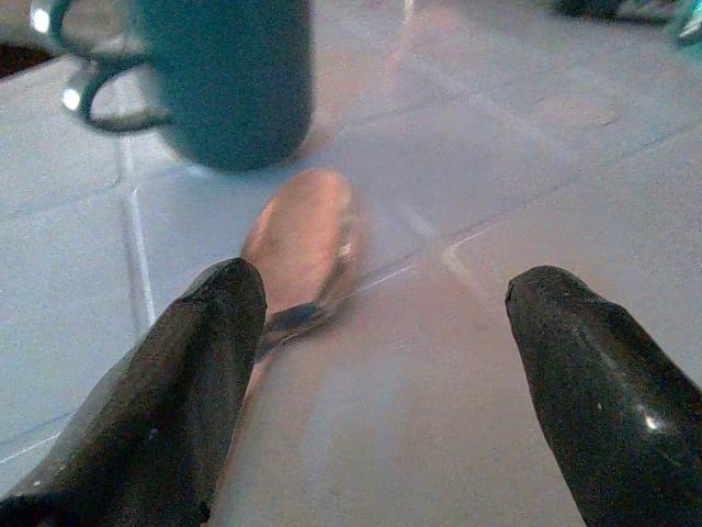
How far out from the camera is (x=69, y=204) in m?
0.191

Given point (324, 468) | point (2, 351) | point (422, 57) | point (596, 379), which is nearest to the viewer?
point (596, 379)

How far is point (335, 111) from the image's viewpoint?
265mm

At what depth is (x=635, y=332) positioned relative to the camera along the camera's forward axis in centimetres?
7.0

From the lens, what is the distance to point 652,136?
25.2cm

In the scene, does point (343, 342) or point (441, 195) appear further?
point (441, 195)

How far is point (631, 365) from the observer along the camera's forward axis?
0.212 ft

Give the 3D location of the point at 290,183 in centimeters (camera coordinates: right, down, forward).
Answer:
(-2.6, -3.2, 18.7)

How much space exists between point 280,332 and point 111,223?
0.313 feet

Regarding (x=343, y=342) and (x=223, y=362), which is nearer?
(x=223, y=362)

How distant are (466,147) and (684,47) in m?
0.271

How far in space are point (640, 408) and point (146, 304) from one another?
0.452 ft

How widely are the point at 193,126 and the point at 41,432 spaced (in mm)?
119

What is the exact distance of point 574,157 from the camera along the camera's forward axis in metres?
0.231

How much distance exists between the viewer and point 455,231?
180 millimetres

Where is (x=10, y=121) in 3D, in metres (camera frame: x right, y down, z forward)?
(-0.197, -0.080, 0.256)

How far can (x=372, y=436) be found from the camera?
11.6 cm

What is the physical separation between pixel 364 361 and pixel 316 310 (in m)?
0.023

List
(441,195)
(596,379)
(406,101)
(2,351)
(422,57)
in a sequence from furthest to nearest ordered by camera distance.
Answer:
(422,57)
(406,101)
(441,195)
(2,351)
(596,379)

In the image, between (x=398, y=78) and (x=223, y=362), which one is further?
(x=398, y=78)

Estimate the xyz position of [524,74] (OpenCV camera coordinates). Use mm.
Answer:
(128, -136, 325)

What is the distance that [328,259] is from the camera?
0.155 metres

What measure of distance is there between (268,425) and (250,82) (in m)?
0.124
